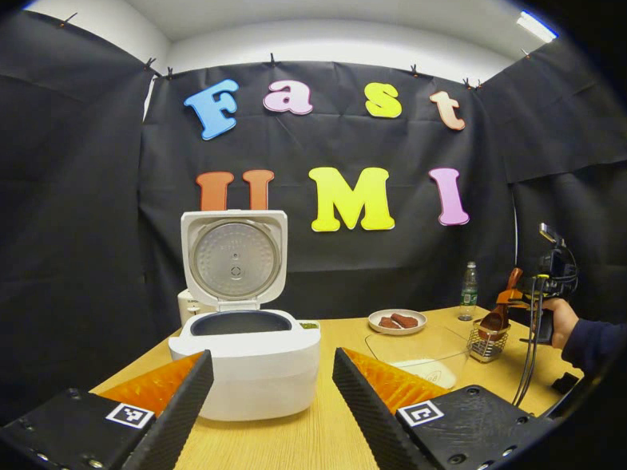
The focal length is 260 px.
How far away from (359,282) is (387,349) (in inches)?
16.63

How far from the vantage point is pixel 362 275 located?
100.4 centimetres

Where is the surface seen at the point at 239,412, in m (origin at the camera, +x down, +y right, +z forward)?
(0.297, -0.098, 0.275)

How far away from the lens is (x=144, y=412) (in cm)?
5.5

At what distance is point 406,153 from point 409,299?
734 mm

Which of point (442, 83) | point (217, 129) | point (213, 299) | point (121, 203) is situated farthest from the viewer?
point (442, 83)

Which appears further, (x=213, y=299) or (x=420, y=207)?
(x=420, y=207)

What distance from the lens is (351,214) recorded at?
1033mm

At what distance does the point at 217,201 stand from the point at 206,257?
530 millimetres

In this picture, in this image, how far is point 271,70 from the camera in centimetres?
100.1

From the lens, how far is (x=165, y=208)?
90.2 centimetres

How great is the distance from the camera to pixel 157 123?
90.3cm

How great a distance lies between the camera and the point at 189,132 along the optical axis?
95.4cm

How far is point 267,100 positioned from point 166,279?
1.000 m

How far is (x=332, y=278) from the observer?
39.20 inches

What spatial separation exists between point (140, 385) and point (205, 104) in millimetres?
1237

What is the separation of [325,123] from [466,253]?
36.70 inches

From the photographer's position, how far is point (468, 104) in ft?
3.519

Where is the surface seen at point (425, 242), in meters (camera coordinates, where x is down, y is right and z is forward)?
(0.036, 0.485, 1.029)

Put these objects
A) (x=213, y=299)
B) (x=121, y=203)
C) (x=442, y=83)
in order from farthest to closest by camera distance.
(x=442, y=83)
(x=121, y=203)
(x=213, y=299)

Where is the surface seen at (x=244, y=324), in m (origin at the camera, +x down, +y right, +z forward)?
(0.224, -0.147, 0.513)

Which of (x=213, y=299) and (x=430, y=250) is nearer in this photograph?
(x=213, y=299)

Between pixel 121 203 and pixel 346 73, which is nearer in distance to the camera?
pixel 121 203
